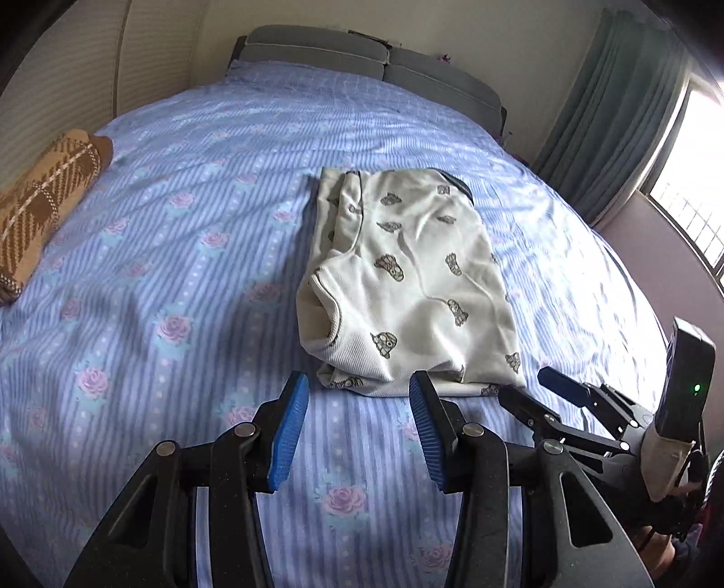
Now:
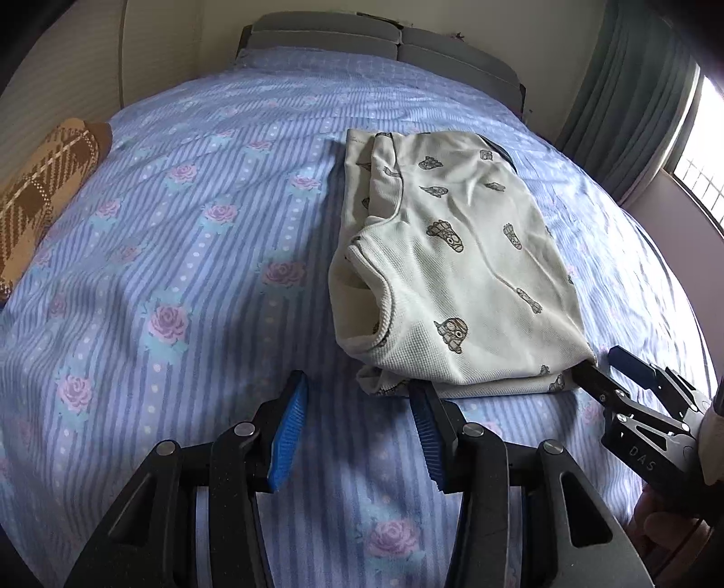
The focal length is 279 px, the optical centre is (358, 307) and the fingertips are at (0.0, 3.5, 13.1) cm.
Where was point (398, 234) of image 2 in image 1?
[350, 266]
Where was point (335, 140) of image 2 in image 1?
[312, 175]
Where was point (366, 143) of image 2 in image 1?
[337, 180]
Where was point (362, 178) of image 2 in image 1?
[330, 214]
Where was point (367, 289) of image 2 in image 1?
[322, 307]
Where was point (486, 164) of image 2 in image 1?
[442, 198]
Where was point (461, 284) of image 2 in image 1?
[396, 306]
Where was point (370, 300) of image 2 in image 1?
[324, 314]
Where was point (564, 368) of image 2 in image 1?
[494, 379]
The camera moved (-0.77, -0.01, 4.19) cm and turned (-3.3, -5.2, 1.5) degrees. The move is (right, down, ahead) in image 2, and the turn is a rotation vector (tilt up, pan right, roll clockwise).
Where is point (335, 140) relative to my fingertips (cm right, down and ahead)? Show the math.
Match in image 1: (312, 175)
Lens distortion: too large to triangulate
Estimated depth ~ 23.6 cm
Right of the camera ~ -2.2 cm
Down from the camera ~ -16.3 cm
Offset = (right, down, depth) - fingertips = (-2.2, -16.3, 23.6) - (0.0, 3.5, 13.1) = (-2.2, -19.8, 10.5) cm
Is that point where the fingertips would close? no
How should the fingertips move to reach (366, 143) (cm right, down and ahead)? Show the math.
Match in image 1: (337, 180)
Lens distortion: too large to triangulate
Estimated depth ~ 21.5 cm
Right of the camera ~ 0.7 cm
Down from the camera ~ -14.4 cm
Offset = (right, down, depth) - fingertips = (0.7, -14.4, 21.5) - (0.0, 3.5, 13.1) = (0.7, -17.9, 8.4) cm
Is that point where the fingertips would close? no
